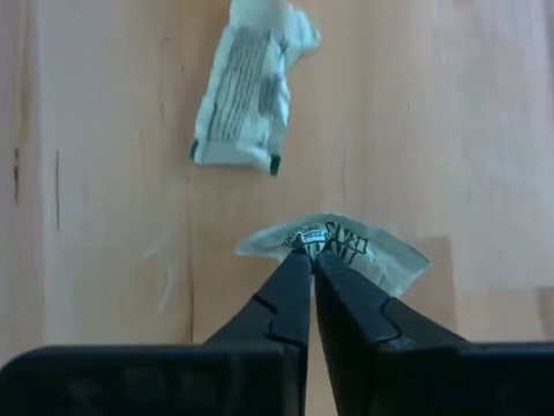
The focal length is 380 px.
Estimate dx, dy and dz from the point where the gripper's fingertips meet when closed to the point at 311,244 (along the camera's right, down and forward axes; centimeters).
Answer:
(-0.2, -0.7, 0.8)

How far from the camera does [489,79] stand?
0.131 m

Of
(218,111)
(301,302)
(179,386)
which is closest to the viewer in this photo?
(179,386)

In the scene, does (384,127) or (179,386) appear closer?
(179,386)

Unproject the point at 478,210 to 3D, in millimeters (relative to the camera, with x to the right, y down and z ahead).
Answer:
(69, 1, 128)

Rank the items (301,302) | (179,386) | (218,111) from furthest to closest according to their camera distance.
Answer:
(218,111), (301,302), (179,386)

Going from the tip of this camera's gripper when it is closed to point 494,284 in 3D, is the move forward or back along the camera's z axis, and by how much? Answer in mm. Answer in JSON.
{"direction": "forward", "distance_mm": 18}

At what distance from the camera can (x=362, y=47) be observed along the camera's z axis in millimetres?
128

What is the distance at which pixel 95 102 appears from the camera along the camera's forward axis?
122 millimetres

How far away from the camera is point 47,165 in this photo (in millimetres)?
120

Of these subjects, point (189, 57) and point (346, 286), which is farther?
point (189, 57)

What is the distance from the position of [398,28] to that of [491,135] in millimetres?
50

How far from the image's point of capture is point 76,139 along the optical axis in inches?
4.75

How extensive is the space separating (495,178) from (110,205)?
0.130 m

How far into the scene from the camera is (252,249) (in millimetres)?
121

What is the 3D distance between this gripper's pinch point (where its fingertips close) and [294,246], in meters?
0.012

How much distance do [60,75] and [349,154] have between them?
0.319 feet

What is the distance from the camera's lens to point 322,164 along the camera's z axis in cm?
12.5

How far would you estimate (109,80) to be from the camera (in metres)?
0.122

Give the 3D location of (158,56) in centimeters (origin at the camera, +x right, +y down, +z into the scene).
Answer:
(-3.9, -5.0, 12.4)

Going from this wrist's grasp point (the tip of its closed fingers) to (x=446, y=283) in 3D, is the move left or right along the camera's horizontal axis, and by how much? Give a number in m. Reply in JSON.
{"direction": "right", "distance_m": 0.045}

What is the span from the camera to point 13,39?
0.121 meters

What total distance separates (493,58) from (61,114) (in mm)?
148

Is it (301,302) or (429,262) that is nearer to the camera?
(301,302)

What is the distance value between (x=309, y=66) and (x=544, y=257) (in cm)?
10.5

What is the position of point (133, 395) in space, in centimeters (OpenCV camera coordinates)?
(-1.3, 1.8, 3.5)

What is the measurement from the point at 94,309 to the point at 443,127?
13.0 cm
